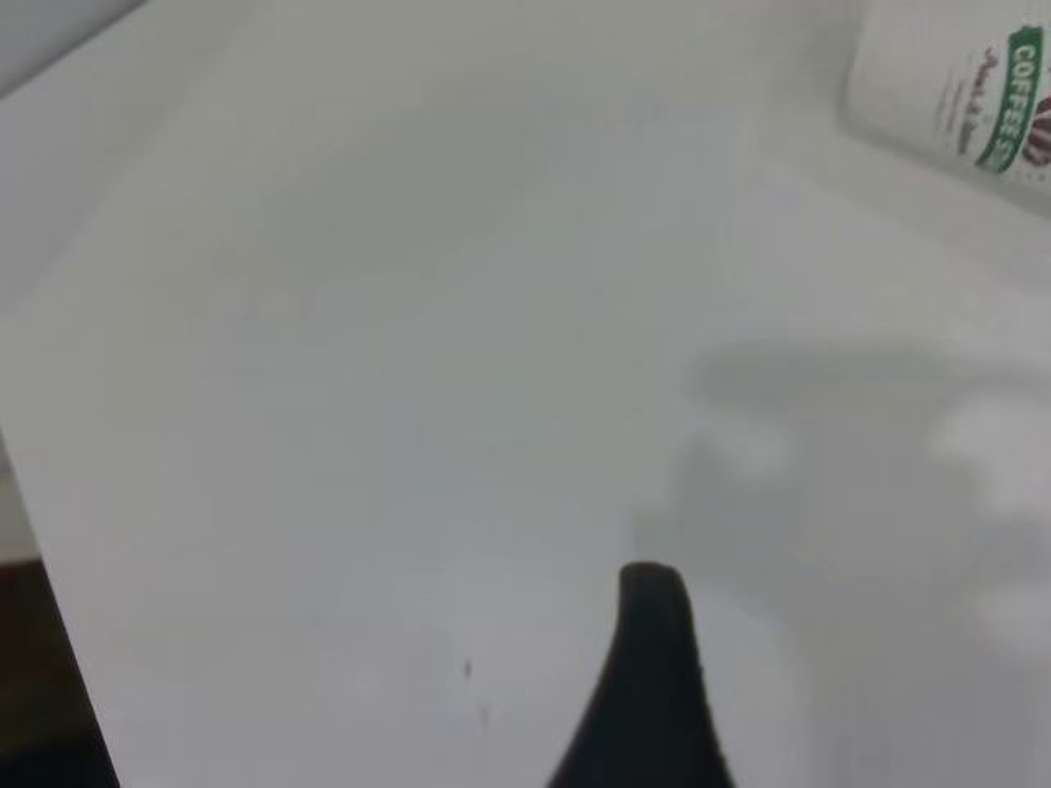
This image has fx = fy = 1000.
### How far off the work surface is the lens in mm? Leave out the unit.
456

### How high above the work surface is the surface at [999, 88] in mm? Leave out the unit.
63

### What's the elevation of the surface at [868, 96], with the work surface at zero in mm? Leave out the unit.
33

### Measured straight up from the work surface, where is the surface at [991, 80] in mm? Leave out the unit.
63

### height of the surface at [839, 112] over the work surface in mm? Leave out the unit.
0

